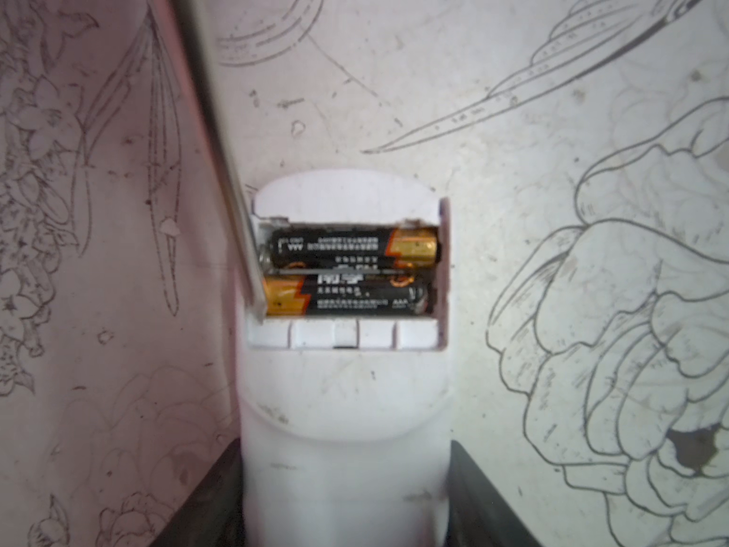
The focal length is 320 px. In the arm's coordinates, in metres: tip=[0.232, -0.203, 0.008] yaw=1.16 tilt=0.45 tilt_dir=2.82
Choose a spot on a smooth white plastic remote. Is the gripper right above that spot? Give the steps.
Smooth white plastic remote: at (346, 418)
Going straight down, the gripper lands at: (342, 462)
Gap right in the picture ~ 0.001 m
Gap up in the picture ~ 0.020 m
Picture right, in the arm's axes = (cos(yaw), sin(yaw)) = (cos(1.16), sin(1.16)) = (0.399, 0.917)
Picture up, in the arm's axes = (-sin(yaw), cos(yaw)) = (-0.917, 0.399)
Move = gap right * picture right + gap up * picture up = 0.001 * (0.399, 0.917) + 0.020 * (-0.917, 0.399) = (-0.018, 0.009) m
New position = tip + move = (0.232, -0.203) + (-0.018, 0.009) = (0.214, -0.194) m
Length of the move = sqrt((-0.018)**2 + 0.009**2) = 0.02012 m
Lined up (within 0.02 m)? 0.02012 >= 0.02, so no
